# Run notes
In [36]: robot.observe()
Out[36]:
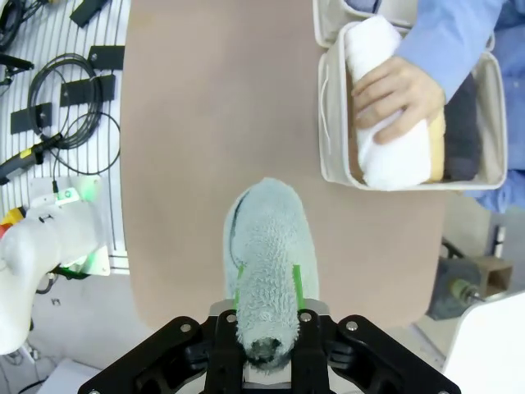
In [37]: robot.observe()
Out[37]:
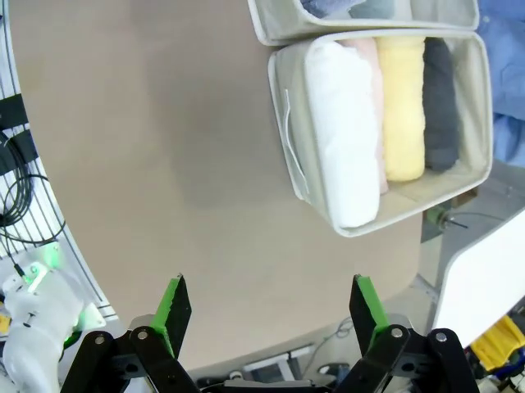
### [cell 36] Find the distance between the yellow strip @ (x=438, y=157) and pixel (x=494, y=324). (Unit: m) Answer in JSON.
{"answer_m": 0.570}

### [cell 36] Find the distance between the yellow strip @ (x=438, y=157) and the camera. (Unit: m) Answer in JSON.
{"answer_m": 0.415}

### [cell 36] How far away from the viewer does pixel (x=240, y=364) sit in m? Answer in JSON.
{"answer_m": 0.080}

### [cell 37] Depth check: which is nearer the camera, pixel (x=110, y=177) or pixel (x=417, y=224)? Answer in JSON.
{"answer": "pixel (x=110, y=177)"}

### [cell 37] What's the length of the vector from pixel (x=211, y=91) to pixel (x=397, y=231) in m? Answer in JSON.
{"answer_m": 0.416}

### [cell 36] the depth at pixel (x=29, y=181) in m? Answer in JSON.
{"answer_m": 0.591}

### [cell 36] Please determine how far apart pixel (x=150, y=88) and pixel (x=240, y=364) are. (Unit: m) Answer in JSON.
{"answer_m": 0.479}

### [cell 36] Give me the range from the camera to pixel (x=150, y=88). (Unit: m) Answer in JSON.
{"answer_m": 0.452}

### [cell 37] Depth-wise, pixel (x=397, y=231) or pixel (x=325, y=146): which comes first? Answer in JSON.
{"answer": "pixel (x=325, y=146)"}

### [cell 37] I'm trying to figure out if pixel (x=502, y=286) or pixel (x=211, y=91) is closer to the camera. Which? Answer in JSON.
{"answer": "pixel (x=211, y=91)"}

